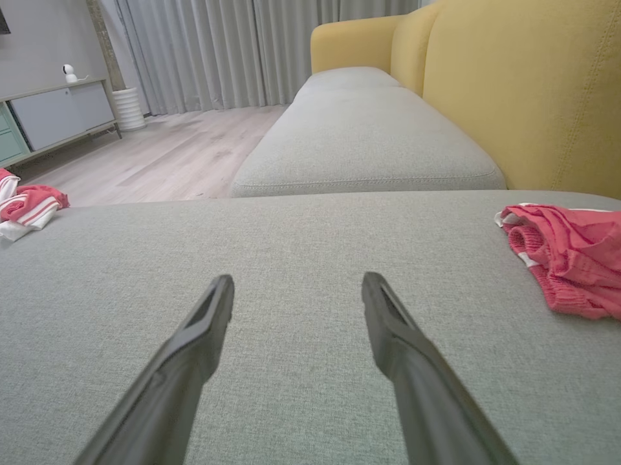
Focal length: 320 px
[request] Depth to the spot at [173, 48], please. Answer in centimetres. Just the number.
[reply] 347.7
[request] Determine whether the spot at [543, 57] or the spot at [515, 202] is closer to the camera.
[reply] spot at [515, 202]
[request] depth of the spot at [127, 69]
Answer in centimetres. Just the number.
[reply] 341.2
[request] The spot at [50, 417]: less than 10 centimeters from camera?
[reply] No.
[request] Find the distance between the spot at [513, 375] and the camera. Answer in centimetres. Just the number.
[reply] 19.5
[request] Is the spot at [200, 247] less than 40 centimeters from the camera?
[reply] Yes.
